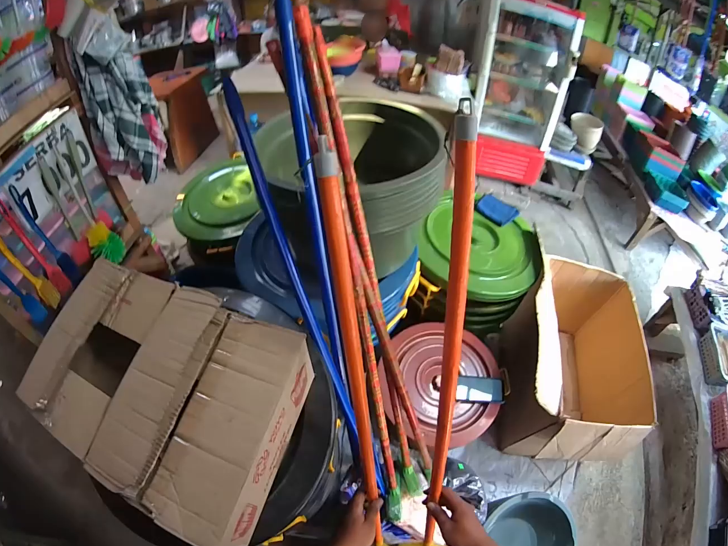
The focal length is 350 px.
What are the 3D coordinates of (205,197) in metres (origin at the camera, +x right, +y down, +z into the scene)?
(-0.604, -0.297, 1.215)

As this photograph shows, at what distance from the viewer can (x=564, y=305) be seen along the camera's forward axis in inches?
59.83

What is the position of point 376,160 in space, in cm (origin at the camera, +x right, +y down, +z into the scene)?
(3.5, -31.0, 91.7)

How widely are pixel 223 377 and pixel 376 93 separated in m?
1.731

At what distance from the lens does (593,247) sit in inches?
88.39

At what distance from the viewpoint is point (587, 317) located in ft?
4.870

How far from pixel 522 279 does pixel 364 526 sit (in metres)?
0.888

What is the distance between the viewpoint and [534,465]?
1227 millimetres

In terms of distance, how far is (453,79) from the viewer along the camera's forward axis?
1.604 m

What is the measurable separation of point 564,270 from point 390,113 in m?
1.066

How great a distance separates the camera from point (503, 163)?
7.172 feet

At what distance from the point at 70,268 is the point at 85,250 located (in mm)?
78

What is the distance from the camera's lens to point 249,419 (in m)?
0.366

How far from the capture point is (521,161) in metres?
2.115

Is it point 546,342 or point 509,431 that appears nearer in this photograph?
point 546,342

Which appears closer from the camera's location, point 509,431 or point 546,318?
point 546,318

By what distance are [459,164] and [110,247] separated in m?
1.027

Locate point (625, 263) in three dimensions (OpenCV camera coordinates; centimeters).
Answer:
(201.4, -10.3, 211.3)

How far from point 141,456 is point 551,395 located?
1016mm

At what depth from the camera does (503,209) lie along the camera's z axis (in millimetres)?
1223
